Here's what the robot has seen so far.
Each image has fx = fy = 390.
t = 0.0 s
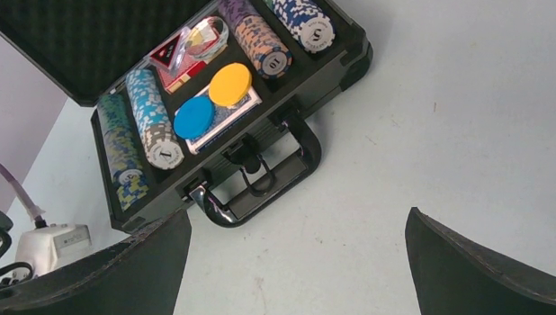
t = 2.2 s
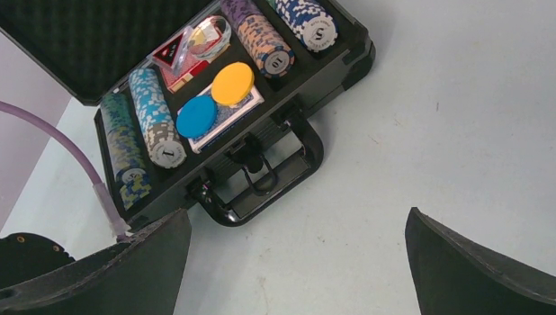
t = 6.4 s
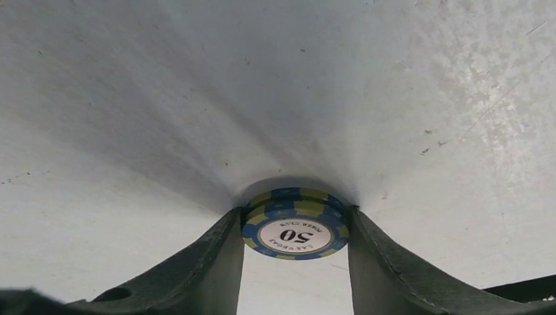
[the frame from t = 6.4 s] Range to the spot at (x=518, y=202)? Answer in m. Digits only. 0.135
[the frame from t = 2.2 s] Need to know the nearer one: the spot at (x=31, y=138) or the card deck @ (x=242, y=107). card deck @ (x=242, y=107)
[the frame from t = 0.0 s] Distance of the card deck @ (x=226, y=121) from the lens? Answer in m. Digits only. 0.401
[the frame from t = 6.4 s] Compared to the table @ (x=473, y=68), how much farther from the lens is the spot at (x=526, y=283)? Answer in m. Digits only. 0.099
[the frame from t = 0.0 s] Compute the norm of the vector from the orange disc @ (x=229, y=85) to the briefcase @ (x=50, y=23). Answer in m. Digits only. 0.264
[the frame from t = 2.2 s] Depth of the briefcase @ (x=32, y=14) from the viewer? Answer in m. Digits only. 0.495
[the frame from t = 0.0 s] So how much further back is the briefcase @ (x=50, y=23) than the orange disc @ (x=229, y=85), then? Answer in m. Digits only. 0.089
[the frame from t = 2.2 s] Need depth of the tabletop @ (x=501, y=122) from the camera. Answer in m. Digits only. 0.323
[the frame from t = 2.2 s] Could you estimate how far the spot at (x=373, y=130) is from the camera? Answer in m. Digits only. 0.381
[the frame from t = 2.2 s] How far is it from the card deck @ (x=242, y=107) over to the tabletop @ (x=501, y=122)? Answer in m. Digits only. 0.241
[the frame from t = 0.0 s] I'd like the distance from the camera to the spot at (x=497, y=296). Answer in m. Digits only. 0.077
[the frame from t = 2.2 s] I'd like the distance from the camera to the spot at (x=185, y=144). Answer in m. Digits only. 0.429
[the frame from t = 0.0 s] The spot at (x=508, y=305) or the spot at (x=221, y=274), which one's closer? spot at (x=508, y=305)
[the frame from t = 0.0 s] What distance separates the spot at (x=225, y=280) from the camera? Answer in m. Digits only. 0.389
